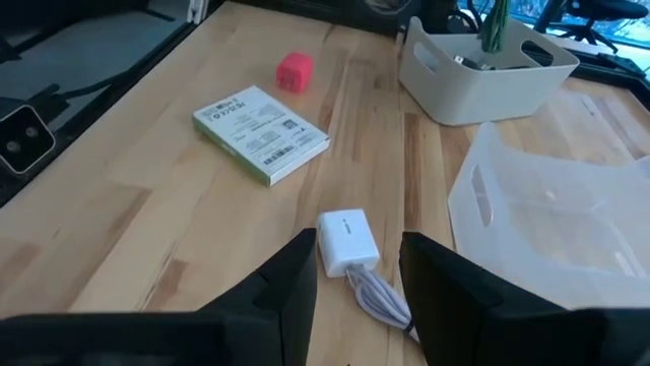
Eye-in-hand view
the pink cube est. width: 0.040 m
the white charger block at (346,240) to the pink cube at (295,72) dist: 0.235 m
